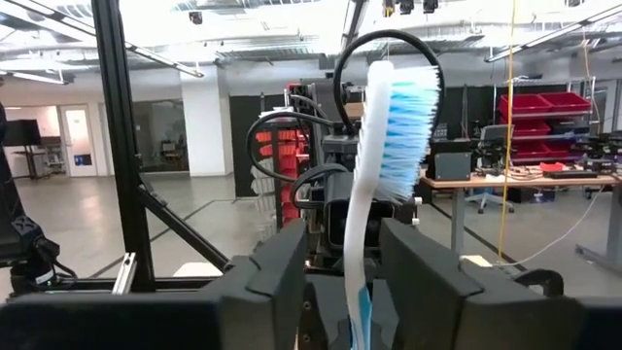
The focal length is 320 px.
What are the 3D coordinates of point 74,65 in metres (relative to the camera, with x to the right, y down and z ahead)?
(-3.791, -1.765, 4.933)

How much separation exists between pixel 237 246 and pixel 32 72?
15.659 feet

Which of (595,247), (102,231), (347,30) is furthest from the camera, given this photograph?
(347,30)

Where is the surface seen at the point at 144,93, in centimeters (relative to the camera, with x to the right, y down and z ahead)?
(-295.1, -145.1, 546.3)

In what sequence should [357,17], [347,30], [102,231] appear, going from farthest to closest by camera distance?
[347,30] → [357,17] → [102,231]

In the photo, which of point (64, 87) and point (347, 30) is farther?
point (64, 87)

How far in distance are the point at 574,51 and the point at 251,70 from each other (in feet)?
16.77

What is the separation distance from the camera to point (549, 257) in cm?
260.2

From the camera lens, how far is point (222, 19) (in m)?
4.48

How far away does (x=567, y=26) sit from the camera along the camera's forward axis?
4.33 meters

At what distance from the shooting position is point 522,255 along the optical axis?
2.63 metres

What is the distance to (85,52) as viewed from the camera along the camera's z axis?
4813mm

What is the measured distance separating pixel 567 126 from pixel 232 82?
505.4 cm

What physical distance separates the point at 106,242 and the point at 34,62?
356.5cm

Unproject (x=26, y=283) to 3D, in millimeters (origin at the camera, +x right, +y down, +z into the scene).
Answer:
(-571, 213, 620)

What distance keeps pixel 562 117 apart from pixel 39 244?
17.899 feet

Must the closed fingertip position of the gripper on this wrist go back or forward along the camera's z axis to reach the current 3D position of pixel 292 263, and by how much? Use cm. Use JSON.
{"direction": "back", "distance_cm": 3.6}

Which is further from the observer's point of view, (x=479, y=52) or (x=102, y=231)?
(x=479, y=52)

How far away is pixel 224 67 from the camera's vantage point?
5383 mm

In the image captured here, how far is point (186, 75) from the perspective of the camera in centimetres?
542.3

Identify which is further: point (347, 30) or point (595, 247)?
point (347, 30)

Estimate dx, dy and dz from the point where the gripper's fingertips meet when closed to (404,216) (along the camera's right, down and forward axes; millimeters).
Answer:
(56, 10, 115)

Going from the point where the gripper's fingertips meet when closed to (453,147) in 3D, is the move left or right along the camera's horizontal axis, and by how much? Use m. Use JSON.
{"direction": "right", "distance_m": 0.946}

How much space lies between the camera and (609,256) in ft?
7.83

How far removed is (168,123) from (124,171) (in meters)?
5.60

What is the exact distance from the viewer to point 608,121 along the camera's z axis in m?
4.56

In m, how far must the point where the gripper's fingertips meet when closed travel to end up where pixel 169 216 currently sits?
0.56
